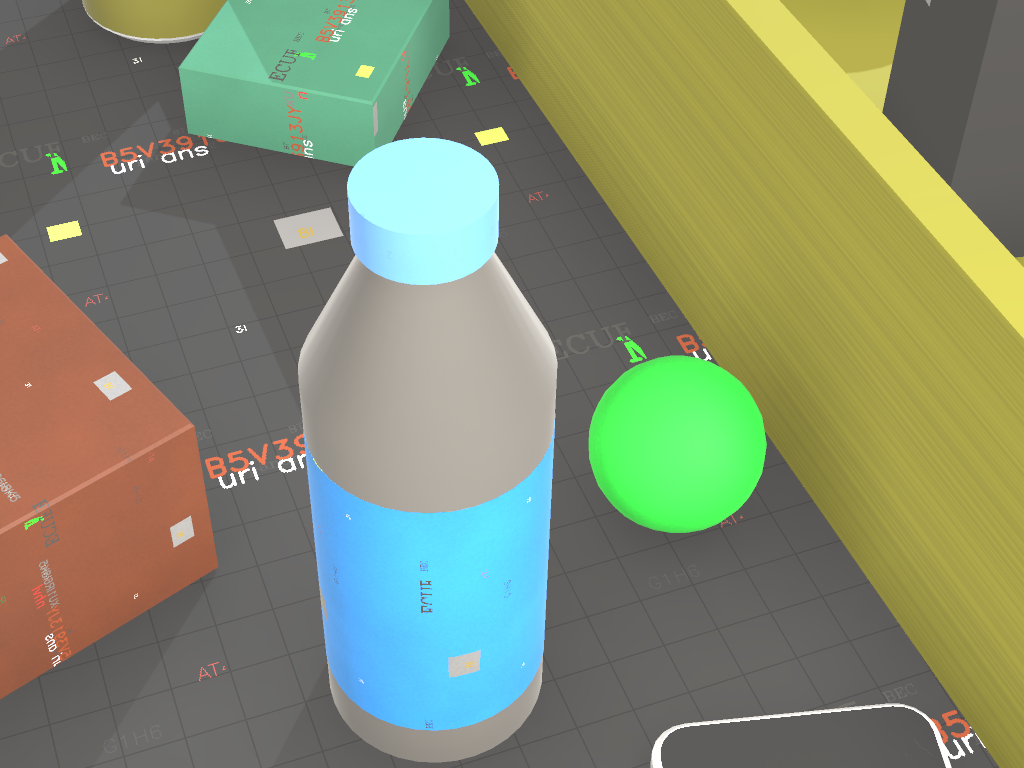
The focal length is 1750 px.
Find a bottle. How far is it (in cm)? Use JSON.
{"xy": [430, 462], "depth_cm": 36.2}
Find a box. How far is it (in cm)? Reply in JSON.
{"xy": [312, 73], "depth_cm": 59.7}
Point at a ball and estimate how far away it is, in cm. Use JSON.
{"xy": [677, 444], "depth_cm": 46.3}
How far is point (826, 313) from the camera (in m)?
0.468
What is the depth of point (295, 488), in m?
0.507
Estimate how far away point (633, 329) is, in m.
0.556
